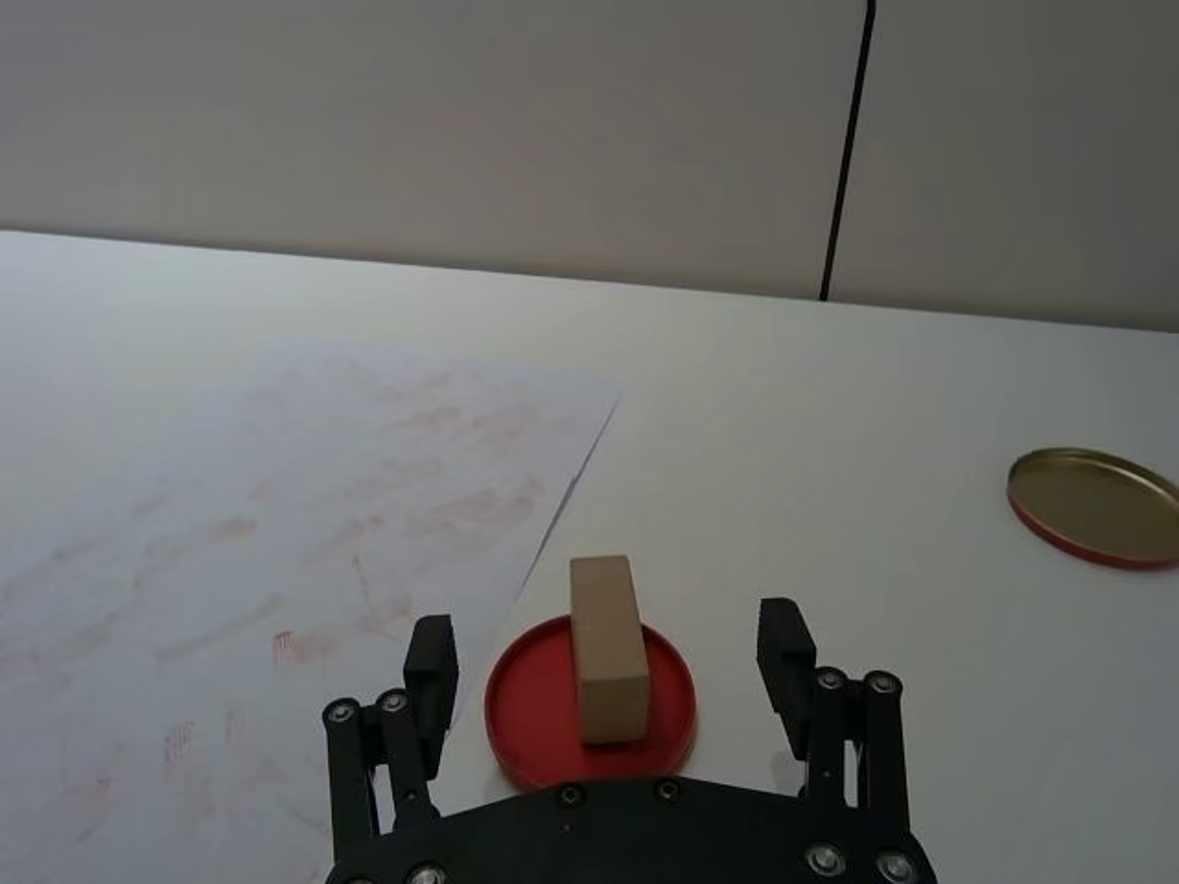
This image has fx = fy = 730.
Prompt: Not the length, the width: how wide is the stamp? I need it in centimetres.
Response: 2.0 cm

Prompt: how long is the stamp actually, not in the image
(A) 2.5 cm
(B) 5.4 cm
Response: (B) 5.4 cm

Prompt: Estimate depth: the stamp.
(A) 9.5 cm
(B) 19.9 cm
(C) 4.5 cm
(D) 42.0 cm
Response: (B) 19.9 cm

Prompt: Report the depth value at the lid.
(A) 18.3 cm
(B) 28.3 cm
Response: (B) 28.3 cm

